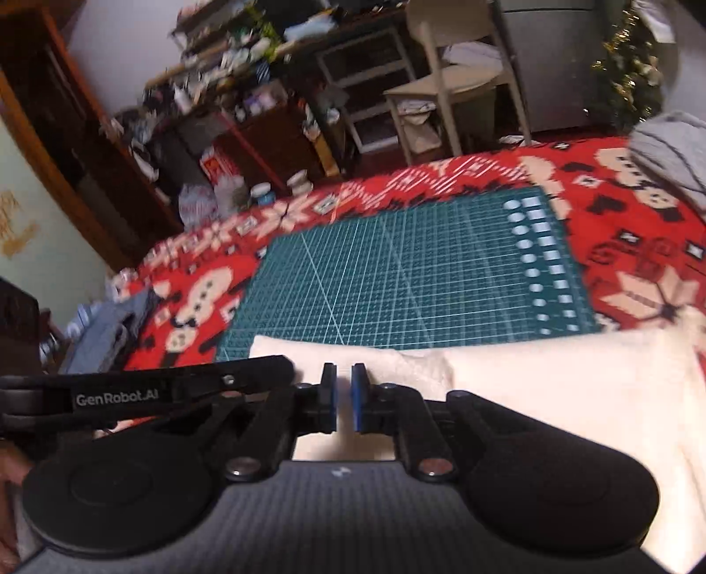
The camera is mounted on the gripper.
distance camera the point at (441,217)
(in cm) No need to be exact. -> 28 cm or so.
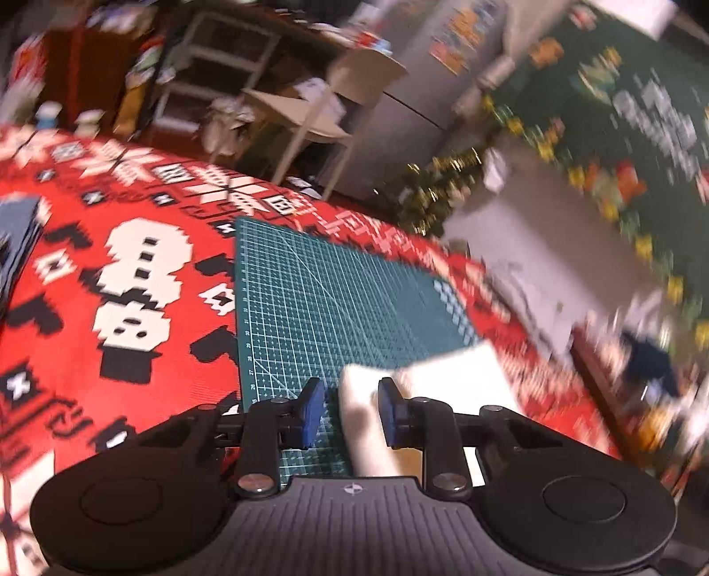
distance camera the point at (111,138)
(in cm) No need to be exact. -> 101 cm or so.
